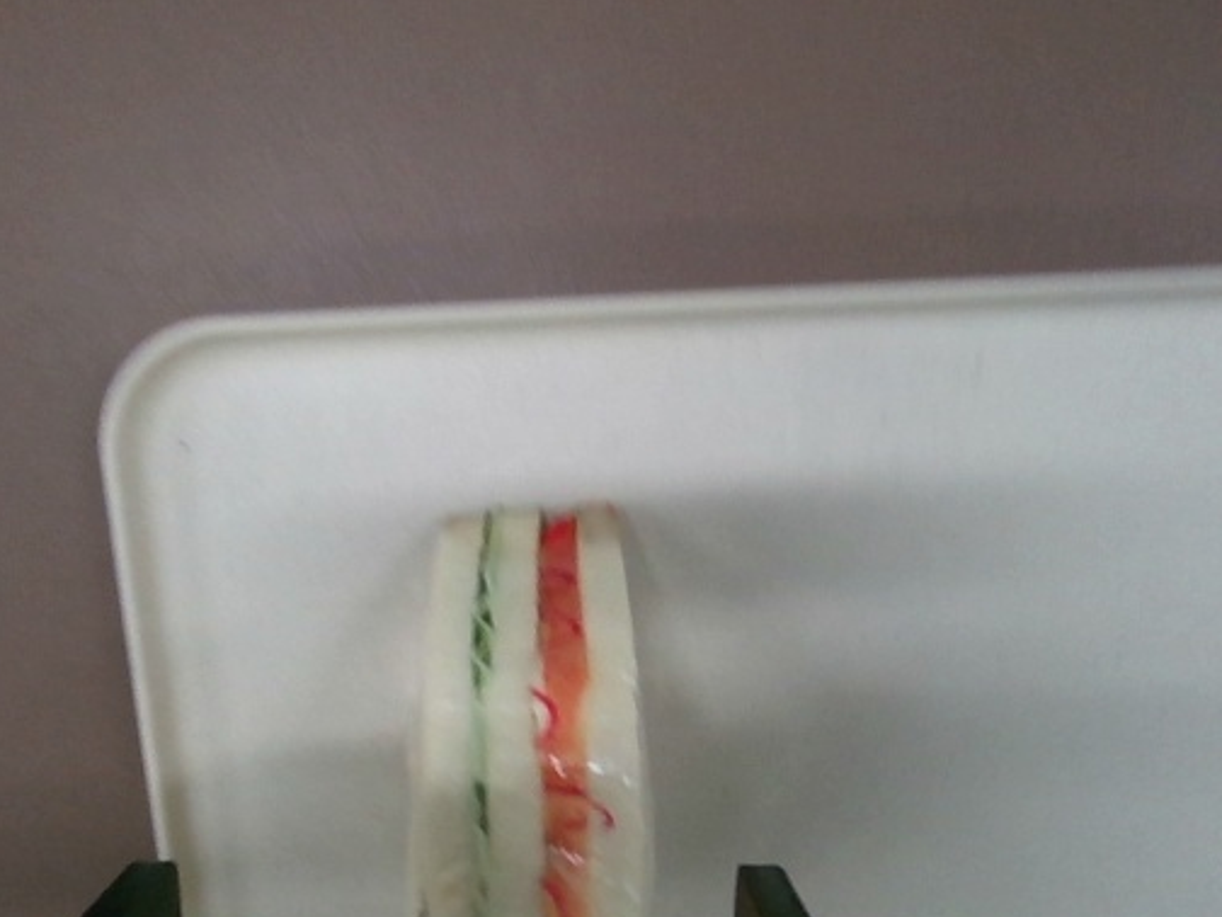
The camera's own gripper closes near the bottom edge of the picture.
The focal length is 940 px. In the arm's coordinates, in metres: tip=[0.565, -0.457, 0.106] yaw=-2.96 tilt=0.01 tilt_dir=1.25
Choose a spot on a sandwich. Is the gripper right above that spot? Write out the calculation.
Sandwich: at (529, 821)
Spot straight below the gripper: (476, 801)
Error right in the image ≈ 0.010 m
Error up in the image ≈ -0.004 m
Image right, in the arm's axes = (cos(yaw), sin(yaw)) = (cos(-2.96), sin(-2.96)) = (-0.984, -0.181)
Image up, in the arm's axes = (-sin(yaw), cos(yaw)) = (0.181, -0.984)
Move = error right × image right + error up × image up = 0.010 × (-0.984, -0.181) + (-0.004) × (0.181, -0.984) = (-0.011, 0.002) m
Goal = tip + move = (0.565, -0.457) + (-0.011, 0.002) = (0.554, -0.455) m
Length of the move = √((-0.011)² + 0.002²) = 0.011 m
Lined up (within 0.02 m)? 0.011 < 0.02, so yes
